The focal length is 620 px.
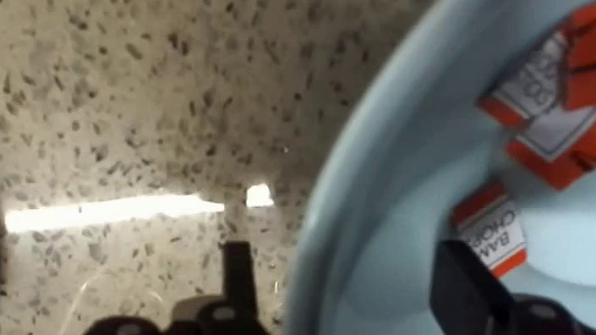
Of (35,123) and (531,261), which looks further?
(531,261)

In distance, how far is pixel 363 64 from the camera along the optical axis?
0.564 feet

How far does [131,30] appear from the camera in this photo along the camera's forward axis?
16.3 cm

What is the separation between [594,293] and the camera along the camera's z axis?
7.58 inches

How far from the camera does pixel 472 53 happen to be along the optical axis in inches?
6.16

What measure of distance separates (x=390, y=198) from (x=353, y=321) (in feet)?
0.118

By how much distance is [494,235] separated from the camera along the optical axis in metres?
0.179

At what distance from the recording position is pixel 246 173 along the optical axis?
179mm

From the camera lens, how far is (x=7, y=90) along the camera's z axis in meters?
0.164

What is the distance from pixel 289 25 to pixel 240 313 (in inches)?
3.14

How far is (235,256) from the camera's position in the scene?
153 millimetres

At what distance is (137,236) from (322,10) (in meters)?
0.083

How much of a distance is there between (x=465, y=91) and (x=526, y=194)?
40 mm

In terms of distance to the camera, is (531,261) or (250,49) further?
(531,261)

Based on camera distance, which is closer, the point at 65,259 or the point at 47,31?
the point at 47,31

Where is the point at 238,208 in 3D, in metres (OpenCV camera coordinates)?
(-0.018, 0.012, 0.182)

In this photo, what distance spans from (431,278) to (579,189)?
4.9 centimetres

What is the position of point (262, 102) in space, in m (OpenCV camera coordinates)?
(-0.010, -0.018, 0.172)

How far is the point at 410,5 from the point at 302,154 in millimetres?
48

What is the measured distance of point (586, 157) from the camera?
6.95 inches

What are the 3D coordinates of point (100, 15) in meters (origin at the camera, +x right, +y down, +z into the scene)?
(-0.051, -0.039, 0.161)
